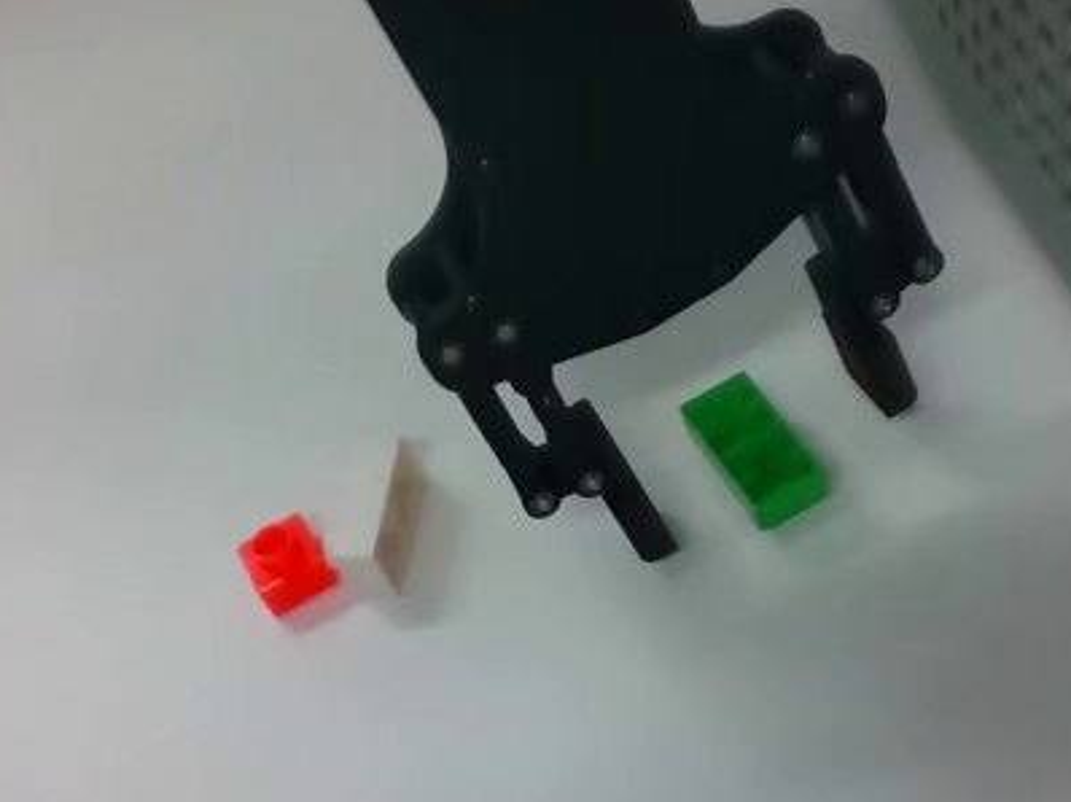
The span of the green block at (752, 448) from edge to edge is 1.6 centimetres.
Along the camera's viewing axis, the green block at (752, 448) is 32.0 centimetres out.
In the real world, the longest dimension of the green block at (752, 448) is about 3.2 centimetres.
